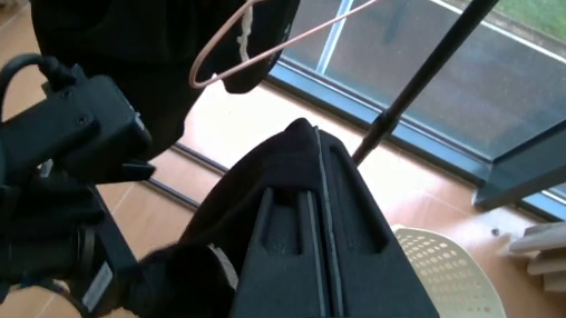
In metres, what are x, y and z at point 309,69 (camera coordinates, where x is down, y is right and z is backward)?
(-0.351, 0.103, -1.421)

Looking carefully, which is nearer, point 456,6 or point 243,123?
point 456,6

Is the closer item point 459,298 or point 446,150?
point 459,298

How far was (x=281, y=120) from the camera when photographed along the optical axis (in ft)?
4.57

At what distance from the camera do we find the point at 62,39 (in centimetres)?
42.8

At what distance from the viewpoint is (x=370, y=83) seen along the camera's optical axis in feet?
4.56

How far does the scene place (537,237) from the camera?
1281mm

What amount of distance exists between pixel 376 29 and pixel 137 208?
0.98m

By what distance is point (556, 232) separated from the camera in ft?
3.99

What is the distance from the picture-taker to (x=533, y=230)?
4.477ft

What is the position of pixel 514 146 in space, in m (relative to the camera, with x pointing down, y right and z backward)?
(-0.049, 0.886, -1.383)

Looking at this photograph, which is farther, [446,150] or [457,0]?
[446,150]

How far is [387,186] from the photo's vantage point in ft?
4.48

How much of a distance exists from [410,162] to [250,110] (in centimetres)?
65.5

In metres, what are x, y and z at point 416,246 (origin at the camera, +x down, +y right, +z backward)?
(0.287, 0.438, -1.193)

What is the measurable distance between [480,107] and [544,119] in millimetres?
200

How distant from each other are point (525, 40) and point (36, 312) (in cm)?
162.6

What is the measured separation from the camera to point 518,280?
4.318 ft

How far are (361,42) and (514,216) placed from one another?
2.963 feet

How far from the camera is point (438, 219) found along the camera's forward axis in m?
1.35

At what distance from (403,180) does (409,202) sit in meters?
0.09
